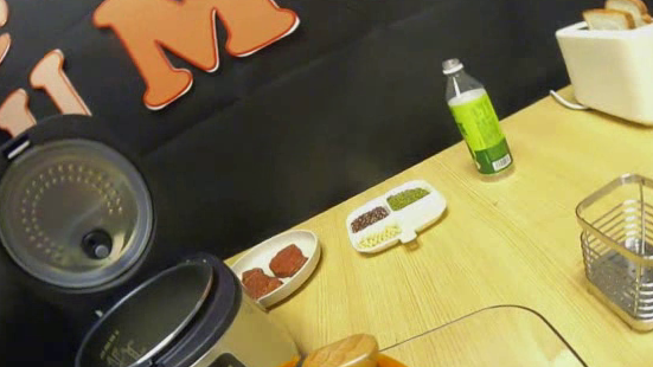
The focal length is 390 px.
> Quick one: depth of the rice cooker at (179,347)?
approx. 24.6 cm
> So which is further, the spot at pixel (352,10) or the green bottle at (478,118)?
the spot at pixel (352,10)
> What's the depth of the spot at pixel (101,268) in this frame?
approx. 40.8 cm
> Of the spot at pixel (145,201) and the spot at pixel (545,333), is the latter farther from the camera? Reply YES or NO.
NO
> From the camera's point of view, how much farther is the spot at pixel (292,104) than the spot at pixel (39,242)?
approx. 38.0 cm
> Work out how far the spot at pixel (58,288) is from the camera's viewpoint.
approx. 37.1 cm
